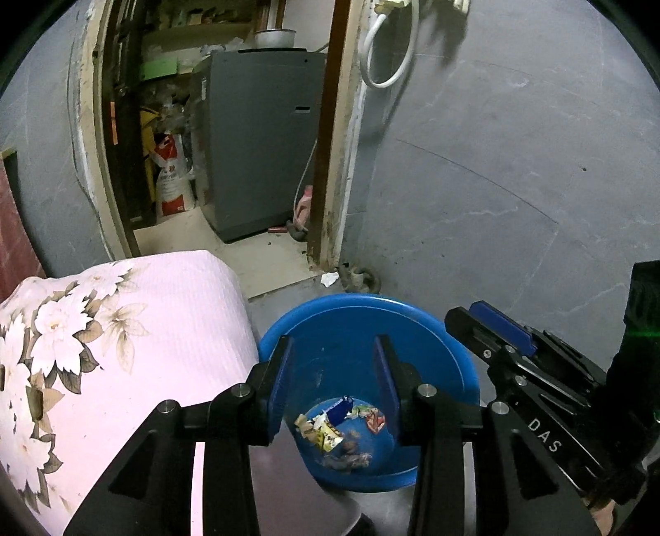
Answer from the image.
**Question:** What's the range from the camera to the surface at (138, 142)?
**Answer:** Around 0.878 meters.

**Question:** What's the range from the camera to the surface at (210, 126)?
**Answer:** Around 0.722 meters.

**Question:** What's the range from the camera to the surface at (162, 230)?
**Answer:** Around 1.160 meters.

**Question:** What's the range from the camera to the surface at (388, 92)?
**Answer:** Around 0.617 meters.

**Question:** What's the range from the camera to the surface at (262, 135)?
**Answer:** Around 0.872 meters.

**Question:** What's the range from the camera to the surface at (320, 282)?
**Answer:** Around 0.981 meters.

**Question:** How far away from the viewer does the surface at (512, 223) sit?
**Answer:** Close to 0.467 meters.

